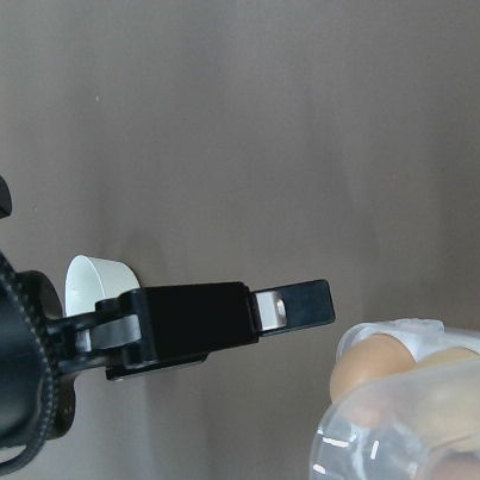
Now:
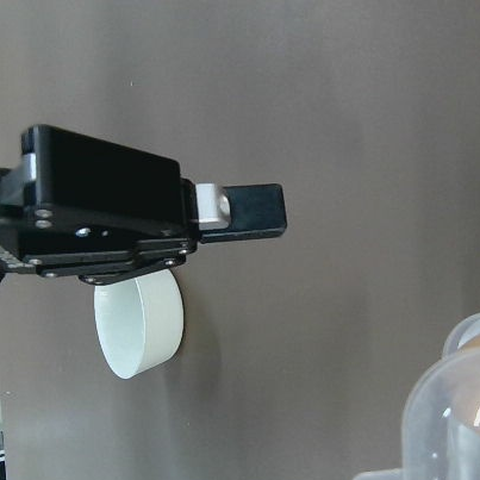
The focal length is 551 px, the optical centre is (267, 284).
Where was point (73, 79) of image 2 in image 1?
[45, 86]
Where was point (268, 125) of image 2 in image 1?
[213, 147]
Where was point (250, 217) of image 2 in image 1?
moved
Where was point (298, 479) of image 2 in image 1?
[241, 459]
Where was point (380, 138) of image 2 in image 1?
[301, 167]
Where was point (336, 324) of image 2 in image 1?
hidden
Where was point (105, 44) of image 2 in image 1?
[74, 57]
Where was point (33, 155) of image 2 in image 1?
moved
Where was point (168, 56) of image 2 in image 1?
[129, 75]
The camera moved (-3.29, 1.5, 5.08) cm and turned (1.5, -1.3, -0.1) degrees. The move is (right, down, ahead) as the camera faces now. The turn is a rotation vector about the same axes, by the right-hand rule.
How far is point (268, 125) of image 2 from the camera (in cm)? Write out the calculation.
In image 1: (213, 147)
Lens distortion: small
With the camera's turn undone = (213, 147) rotated by (-1.5, 1.3, 0.1) degrees = (226, 162)
Shift in x = 226 − 268 = -42 px
Pixels from centre = 226 − 267 = -41 px
Depth = (focal length × move right − pixels from centre × move ahead) ÷ shift = (551 × (-3.29) − (-41) × 5.08) ÷ (-42) = (-1812.79 − (-208.28)) ÷ (-42) = -1604.51 ÷ (-42) = 38.2 cm
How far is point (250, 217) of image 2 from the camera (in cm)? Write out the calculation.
In image 1: it moved, so can't triangulate
Depth by eye ≈ 22.8 cm
